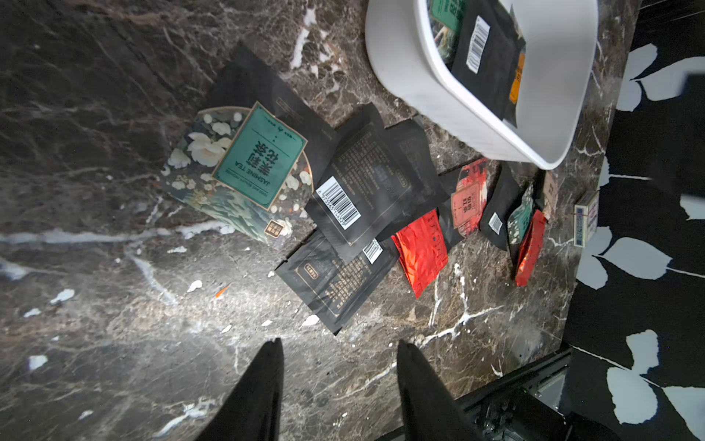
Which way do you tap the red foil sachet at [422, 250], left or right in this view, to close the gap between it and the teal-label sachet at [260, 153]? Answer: Left
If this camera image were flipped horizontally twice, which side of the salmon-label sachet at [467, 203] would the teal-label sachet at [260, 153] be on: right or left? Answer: Left
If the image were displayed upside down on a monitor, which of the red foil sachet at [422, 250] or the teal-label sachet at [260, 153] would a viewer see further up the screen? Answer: The red foil sachet
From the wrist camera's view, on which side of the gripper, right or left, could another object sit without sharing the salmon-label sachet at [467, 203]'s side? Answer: Left
